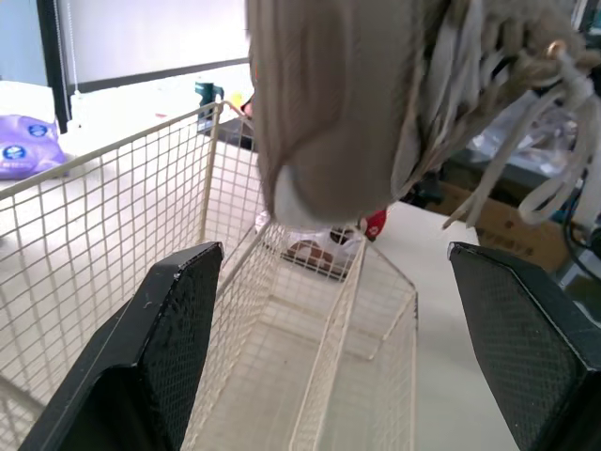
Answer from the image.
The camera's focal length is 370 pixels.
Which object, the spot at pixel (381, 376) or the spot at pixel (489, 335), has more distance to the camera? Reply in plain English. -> Looks like the spot at pixel (381, 376).
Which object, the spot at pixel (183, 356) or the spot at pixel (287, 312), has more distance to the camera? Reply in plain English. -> Looks like the spot at pixel (287, 312).
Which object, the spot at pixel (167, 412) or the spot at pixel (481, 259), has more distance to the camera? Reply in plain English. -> Looks like the spot at pixel (481, 259).
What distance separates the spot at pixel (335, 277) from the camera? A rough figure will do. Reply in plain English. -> The depth is 49 centimetres.
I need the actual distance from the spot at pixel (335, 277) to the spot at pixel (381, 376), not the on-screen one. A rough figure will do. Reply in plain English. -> Around 14 centimetres.
